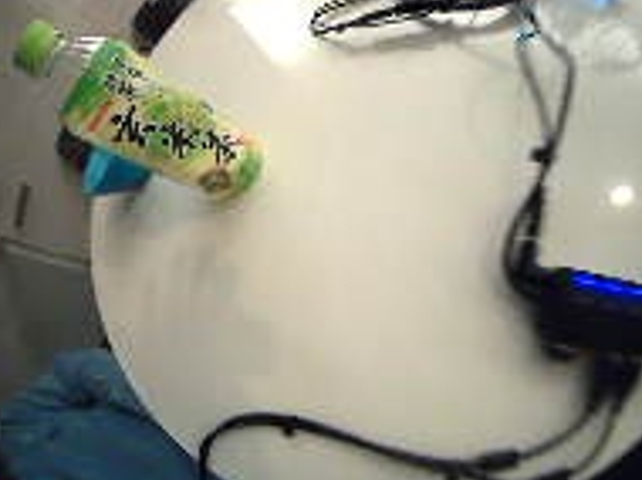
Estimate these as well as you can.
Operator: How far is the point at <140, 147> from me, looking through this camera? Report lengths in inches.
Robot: Maybe 5.2in.
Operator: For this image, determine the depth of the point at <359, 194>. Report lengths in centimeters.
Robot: It's about 16.1cm away.
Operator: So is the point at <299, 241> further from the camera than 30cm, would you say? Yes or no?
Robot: no
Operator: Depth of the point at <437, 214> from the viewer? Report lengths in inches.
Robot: It's 5.4in away.
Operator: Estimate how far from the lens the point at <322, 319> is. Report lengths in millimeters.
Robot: 156mm, roughly.
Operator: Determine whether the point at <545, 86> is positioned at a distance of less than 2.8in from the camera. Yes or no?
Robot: no
